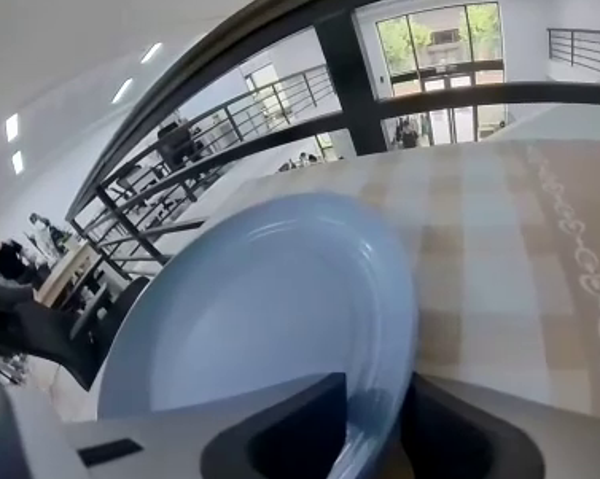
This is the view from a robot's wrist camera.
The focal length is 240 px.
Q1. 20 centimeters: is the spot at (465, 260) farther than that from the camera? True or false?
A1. False

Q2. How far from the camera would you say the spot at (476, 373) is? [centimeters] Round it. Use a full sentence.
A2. The camera sees the spot at (476, 373) at a depth of 8 centimeters.

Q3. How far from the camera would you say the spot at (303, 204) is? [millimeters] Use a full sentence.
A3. Seen from the camera, the spot at (303, 204) lies at a depth of 166 millimeters.

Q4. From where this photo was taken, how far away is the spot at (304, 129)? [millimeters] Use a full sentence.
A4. Looking through the camera, the spot at (304, 129) is about 459 millimeters away.

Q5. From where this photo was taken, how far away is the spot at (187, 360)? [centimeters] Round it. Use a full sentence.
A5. The camera sees the spot at (187, 360) at a depth of 17 centimeters.

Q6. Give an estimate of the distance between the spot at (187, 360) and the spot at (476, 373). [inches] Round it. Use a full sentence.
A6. Measured in 3D, the distance from the spot at (187, 360) to the spot at (476, 373) is 7 inches.

